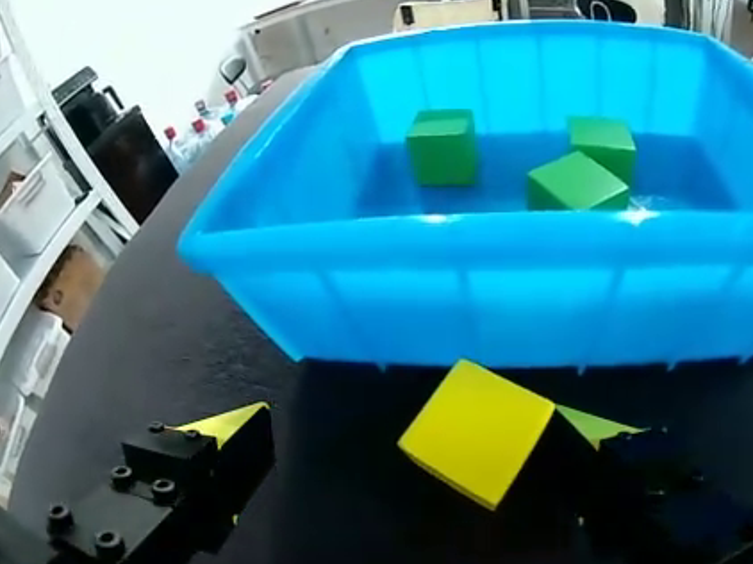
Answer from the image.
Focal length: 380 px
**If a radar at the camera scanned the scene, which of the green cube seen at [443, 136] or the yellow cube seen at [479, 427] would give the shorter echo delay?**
the yellow cube

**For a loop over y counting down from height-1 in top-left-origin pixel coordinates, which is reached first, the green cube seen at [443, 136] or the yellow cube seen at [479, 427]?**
the yellow cube

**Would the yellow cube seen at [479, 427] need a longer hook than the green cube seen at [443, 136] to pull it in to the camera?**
no

